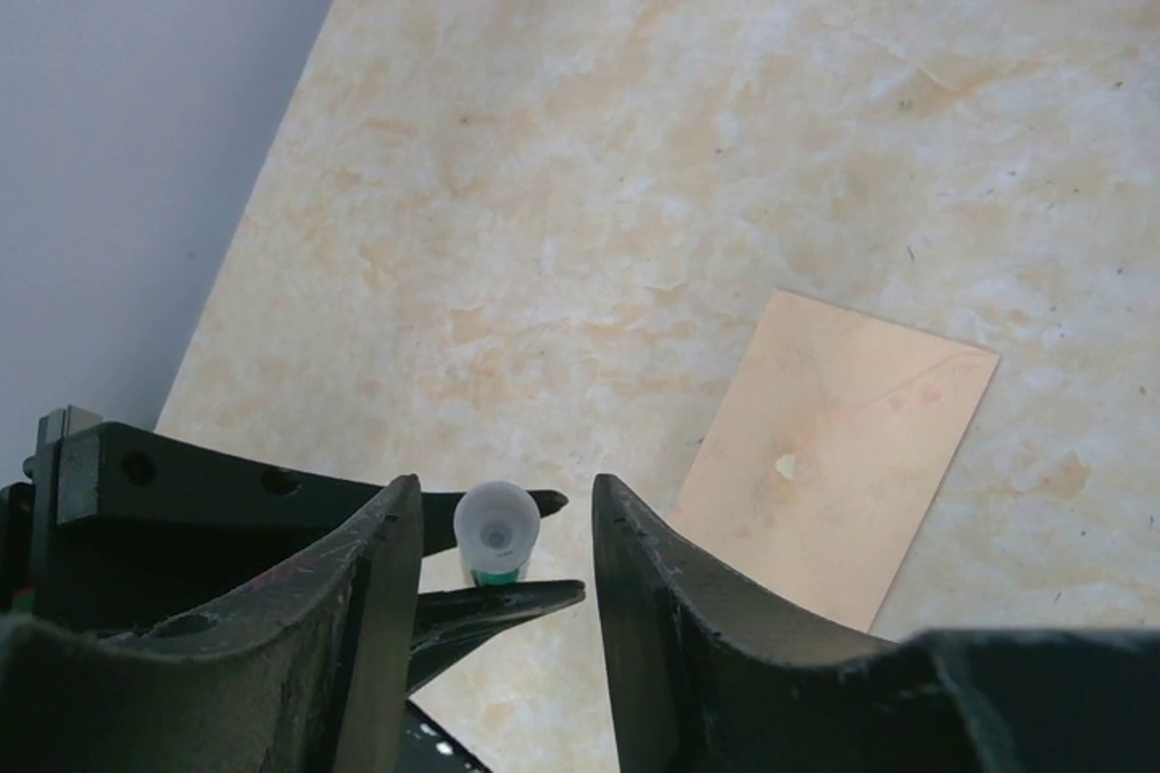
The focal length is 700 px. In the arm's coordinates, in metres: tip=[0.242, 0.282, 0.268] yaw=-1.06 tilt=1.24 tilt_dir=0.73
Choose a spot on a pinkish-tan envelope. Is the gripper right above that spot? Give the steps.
Pinkish-tan envelope: pixel (854, 390)
Going straight down, the gripper lands at: (778, 561)
Error right in the picture ≈ 0.047 m
Error up in the picture ≈ 0.082 m
Picture right, in the arm's axes = (cos(yaw), sin(yaw)) = (cos(-1.06), sin(-1.06)) = (0.489, -0.872)
Picture up, in the arm's axes = (-sin(yaw), cos(yaw)) = (0.872, 0.489)
Move = error right * picture right + error up * picture up = 0.047 * (0.489, -0.872) + 0.082 * (0.872, 0.489) = (0.094, -0.001) m
Goal = tip + move = (0.242, 0.282) + (0.094, -0.001) = (0.336, 0.281) m
Distance to move = sqrt(0.094^2 + (-0.001)^2) = 0.094 m
Lined up (within 0.02 m)? 0.094 >= 0.02, so no
